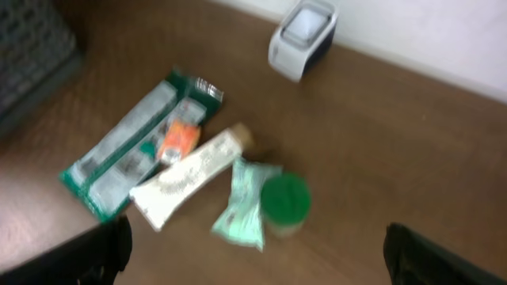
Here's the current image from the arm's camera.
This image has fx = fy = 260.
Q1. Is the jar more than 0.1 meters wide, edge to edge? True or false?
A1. False.

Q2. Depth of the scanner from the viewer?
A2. 0.492 meters.

